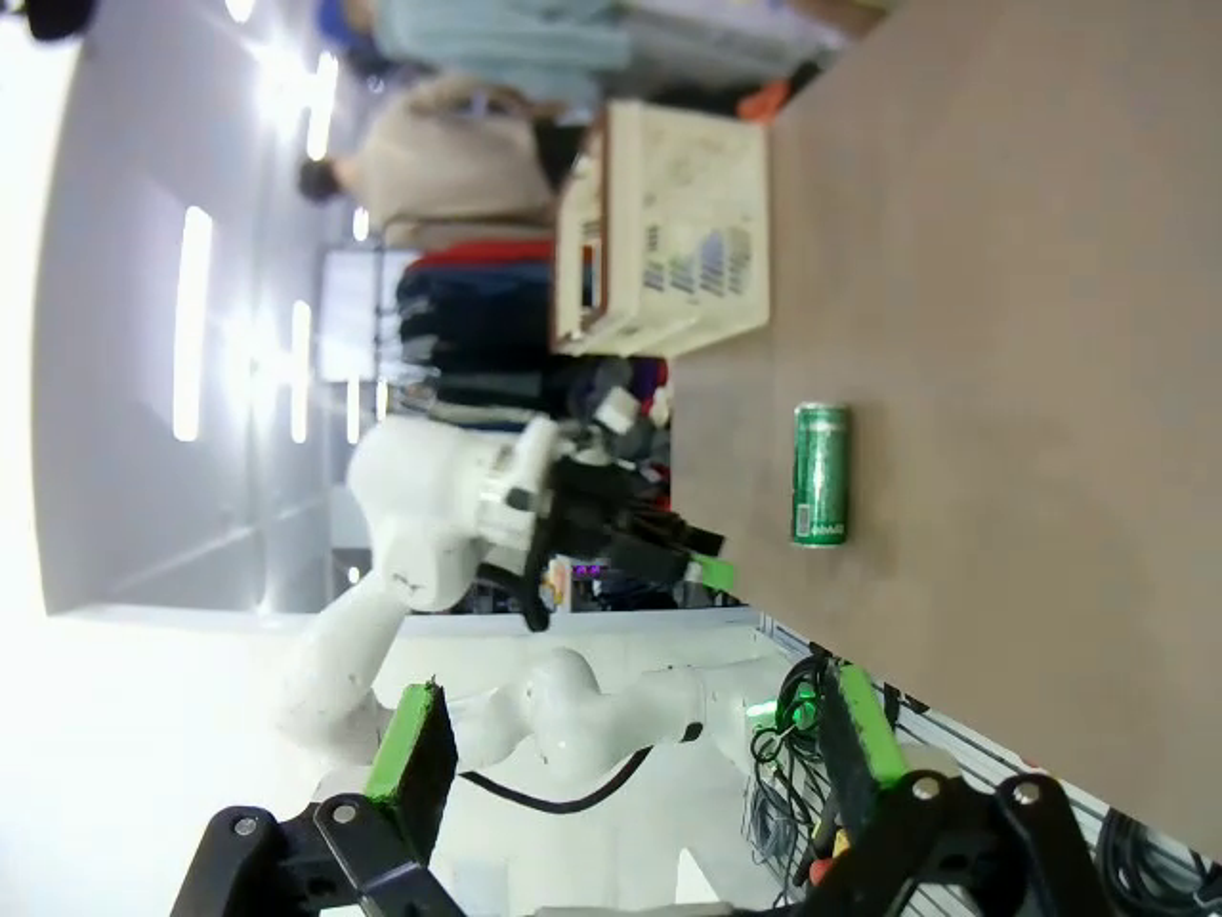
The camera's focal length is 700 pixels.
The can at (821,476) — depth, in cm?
Around 60.5 cm.
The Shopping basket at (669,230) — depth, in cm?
Around 73.1 cm.
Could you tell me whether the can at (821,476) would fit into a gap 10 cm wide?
Yes.
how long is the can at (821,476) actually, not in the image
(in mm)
Around 127 mm.
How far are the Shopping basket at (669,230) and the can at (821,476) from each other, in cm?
Around 32.3 cm.
